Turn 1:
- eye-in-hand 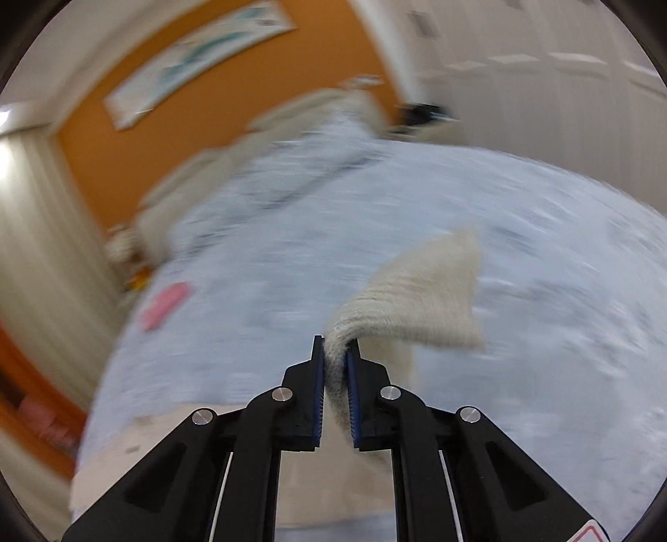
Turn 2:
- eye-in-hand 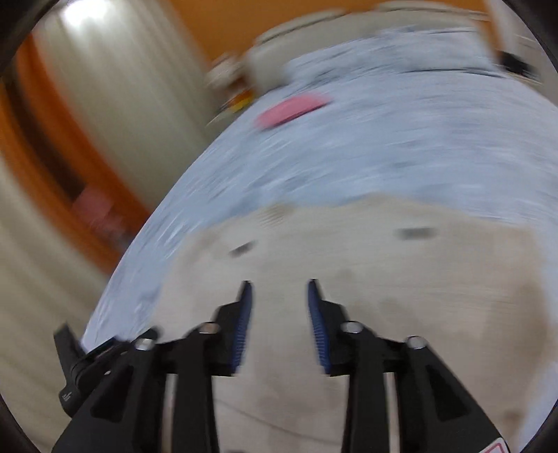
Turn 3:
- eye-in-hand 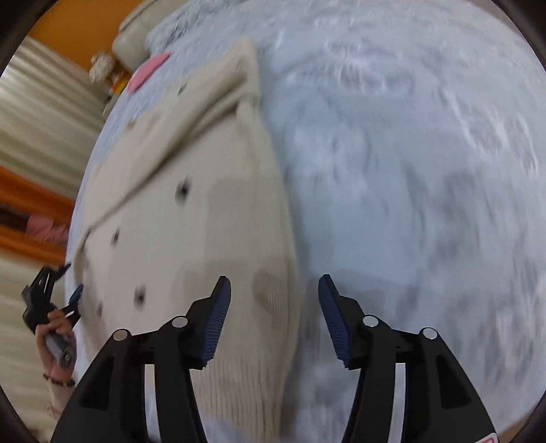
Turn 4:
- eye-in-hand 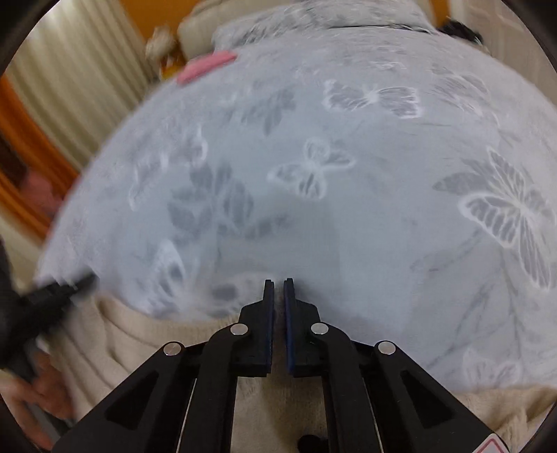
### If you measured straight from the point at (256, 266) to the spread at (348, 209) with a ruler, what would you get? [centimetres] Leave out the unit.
6.8

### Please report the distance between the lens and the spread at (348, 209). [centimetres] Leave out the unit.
13.4

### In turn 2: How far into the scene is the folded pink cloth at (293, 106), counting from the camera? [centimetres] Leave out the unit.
62.2

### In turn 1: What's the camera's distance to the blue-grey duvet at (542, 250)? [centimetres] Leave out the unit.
31.6

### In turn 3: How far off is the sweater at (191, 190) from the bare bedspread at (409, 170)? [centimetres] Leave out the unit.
19.0

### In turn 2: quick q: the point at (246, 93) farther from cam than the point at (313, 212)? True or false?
True.

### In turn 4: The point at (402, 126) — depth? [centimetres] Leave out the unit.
16.4

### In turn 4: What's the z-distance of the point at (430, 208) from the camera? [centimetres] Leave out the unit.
11.7

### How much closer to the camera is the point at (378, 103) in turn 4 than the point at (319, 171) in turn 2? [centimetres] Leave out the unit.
16.4

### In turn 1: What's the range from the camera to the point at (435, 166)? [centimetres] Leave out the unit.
77.5

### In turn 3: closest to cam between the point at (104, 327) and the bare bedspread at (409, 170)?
bare bedspread at (409, 170)

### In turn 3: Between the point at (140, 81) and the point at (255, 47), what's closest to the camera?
point at (255, 47)

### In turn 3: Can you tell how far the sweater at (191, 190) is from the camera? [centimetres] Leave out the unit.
19.5

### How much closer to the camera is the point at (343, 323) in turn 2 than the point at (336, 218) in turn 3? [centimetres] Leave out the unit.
5.3

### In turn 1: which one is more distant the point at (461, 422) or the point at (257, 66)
point at (257, 66)

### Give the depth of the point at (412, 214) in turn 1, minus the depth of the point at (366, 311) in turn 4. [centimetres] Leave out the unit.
48.1

